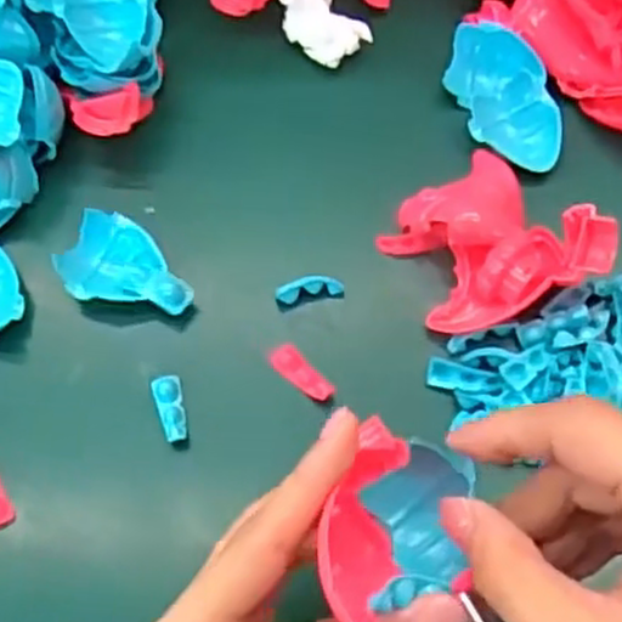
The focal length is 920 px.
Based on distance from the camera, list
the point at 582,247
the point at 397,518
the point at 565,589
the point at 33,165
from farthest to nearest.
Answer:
1. the point at 33,165
2. the point at 582,247
3. the point at 397,518
4. the point at 565,589

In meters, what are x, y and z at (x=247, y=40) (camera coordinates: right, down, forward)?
(-0.031, -0.131, 0.442)

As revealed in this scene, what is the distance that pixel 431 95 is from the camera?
1.428 ft

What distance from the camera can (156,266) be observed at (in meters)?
0.385

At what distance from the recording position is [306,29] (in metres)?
0.435

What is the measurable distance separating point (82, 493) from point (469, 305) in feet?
0.563

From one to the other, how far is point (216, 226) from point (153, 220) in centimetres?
2.8

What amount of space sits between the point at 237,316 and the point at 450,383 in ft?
0.307

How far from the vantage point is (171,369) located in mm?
379

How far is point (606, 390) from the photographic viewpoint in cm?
35.5

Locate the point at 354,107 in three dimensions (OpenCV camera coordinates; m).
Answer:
(0.021, -0.098, 0.437)

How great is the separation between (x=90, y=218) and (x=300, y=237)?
0.092 meters

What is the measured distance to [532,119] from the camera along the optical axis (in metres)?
0.411

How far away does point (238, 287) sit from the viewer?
1.304ft

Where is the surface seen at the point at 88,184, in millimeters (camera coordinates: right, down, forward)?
(-102, -58, 418)

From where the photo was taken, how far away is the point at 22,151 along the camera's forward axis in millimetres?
398

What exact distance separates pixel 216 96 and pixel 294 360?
0.144m

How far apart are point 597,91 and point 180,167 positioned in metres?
0.195

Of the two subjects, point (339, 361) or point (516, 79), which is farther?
point (516, 79)

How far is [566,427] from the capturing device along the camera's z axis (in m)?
0.228

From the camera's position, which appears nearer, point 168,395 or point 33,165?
point 168,395

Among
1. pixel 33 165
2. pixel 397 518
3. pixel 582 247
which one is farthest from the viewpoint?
pixel 33 165

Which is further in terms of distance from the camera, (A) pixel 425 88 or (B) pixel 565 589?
(A) pixel 425 88
